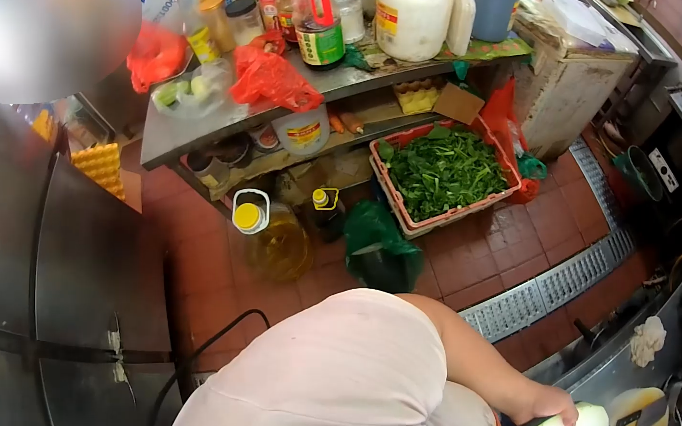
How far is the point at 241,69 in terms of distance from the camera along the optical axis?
0.66 m

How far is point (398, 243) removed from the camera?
106.0 cm

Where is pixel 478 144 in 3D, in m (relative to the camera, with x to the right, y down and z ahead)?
(0.517, -0.255, 1.007)

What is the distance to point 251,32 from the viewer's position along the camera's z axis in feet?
2.48

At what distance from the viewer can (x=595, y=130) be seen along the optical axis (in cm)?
135.8

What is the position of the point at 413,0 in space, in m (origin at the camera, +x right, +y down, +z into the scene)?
(0.153, -0.456, 0.503)

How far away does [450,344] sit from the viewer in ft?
0.92

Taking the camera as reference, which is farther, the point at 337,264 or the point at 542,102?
the point at 337,264

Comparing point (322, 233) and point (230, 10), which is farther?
point (322, 233)

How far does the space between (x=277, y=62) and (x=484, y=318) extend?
127.4 centimetres

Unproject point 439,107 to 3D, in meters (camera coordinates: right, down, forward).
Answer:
(0.347, -0.369, 0.954)

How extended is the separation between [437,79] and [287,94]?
711 mm

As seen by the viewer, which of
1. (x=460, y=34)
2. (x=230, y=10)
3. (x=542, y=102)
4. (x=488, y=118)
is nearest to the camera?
(x=460, y=34)

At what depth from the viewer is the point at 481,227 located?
1.33m

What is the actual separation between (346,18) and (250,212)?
0.65 m

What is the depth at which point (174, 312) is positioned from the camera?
3.662ft

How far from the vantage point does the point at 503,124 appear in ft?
3.07

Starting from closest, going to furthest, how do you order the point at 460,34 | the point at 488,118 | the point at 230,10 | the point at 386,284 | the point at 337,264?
the point at 460,34 → the point at 230,10 → the point at 488,118 → the point at 386,284 → the point at 337,264

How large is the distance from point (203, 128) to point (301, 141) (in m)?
0.32

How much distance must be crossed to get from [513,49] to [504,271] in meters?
0.97

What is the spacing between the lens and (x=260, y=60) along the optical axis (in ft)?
1.89

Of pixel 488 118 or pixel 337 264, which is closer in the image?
pixel 488 118

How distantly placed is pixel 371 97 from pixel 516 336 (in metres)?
1.22
